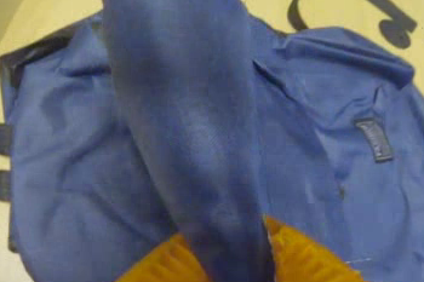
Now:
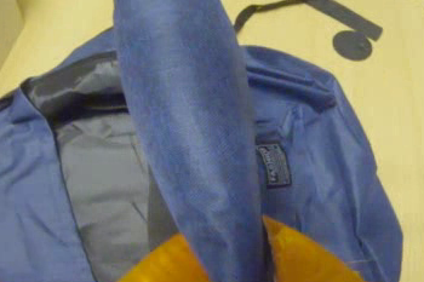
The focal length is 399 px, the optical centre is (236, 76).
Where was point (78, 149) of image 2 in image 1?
hidden
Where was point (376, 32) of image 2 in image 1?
[411, 24]
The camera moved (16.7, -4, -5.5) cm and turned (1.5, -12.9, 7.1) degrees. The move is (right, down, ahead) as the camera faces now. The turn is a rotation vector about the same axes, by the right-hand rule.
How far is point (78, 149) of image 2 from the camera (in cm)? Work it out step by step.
Match in image 1: hidden, so can't triangulate
Depth ~ 35.3 cm
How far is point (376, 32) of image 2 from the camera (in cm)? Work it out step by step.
Match in image 1: (411, 24)
Lens distortion: too large to triangulate
Depth ~ 53.8 cm
